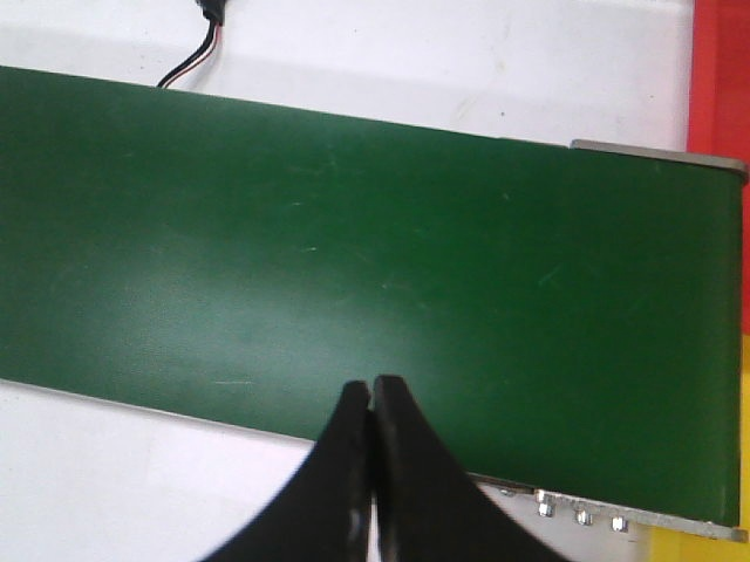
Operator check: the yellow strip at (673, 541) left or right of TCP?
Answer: Right
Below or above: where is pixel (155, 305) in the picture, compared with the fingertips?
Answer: Above
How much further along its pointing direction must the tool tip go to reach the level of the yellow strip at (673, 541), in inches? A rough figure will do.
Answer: 4 inches
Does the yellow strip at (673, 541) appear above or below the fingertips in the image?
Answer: Below
